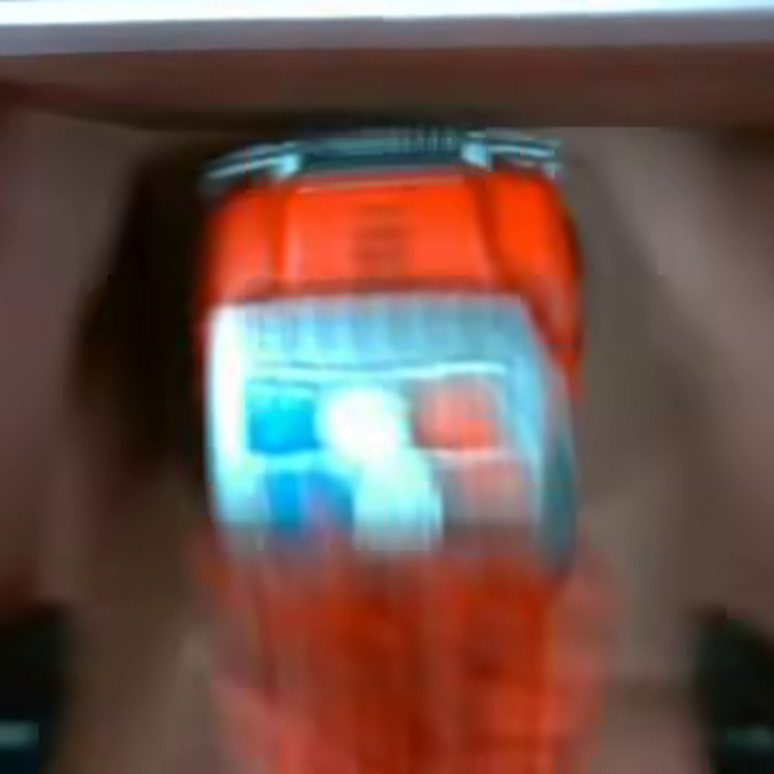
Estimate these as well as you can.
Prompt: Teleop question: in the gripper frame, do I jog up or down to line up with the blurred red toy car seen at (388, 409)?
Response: up

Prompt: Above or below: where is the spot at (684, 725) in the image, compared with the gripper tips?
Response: below

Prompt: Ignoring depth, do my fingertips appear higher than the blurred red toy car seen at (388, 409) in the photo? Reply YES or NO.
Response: NO

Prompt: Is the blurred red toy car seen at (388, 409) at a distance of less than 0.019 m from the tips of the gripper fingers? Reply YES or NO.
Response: NO

